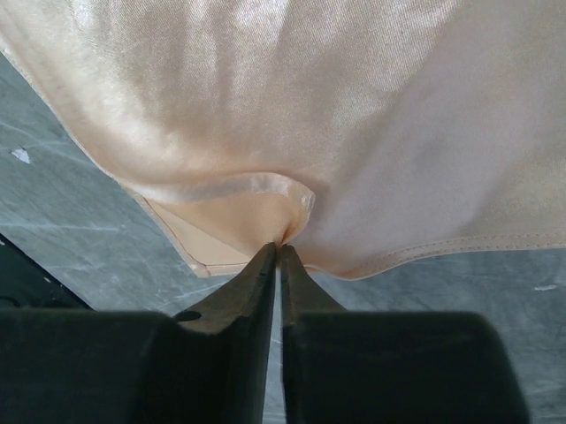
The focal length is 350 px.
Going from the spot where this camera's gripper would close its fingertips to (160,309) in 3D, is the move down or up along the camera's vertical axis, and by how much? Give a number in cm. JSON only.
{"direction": "down", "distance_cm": 5.0}

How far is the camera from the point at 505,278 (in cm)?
16.4

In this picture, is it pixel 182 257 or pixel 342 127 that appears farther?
pixel 182 257

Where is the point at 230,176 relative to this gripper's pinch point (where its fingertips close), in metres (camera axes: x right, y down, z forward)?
(-0.021, -0.033, 0.003)

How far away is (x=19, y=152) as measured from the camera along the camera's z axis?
0.17 m

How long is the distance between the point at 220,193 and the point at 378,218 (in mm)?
71

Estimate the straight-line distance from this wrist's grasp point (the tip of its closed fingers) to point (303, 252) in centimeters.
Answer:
2.5

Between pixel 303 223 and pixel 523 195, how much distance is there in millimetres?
88

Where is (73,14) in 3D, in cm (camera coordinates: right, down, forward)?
(-7.7, -6.9, 12.2)

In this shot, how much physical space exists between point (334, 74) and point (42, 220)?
0.616 feet

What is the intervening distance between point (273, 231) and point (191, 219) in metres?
0.04

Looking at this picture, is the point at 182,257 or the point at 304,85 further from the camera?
the point at 182,257

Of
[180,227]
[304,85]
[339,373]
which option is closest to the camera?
[339,373]

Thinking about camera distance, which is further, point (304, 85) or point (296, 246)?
point (296, 246)

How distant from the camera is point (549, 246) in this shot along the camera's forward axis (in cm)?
14.6

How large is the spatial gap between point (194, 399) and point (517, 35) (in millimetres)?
125

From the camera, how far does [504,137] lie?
0.398 ft

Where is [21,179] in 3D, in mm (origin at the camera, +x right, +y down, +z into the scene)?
(-143, -16, 184)

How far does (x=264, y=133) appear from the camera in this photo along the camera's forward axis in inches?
5.40

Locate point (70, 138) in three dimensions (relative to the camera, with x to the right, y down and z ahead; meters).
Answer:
(-0.102, -0.033, 0.160)

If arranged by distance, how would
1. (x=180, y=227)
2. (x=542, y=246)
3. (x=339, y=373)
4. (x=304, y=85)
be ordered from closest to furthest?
(x=339, y=373)
(x=304, y=85)
(x=542, y=246)
(x=180, y=227)

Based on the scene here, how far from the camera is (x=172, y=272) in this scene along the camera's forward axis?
20.9cm

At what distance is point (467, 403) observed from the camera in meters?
0.03

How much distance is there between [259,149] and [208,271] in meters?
0.09

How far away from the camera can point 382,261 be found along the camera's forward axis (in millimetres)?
168

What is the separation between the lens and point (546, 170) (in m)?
0.12

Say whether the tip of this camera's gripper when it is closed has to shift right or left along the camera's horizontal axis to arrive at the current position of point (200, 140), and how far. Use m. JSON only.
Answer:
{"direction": "left", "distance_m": 0.032}
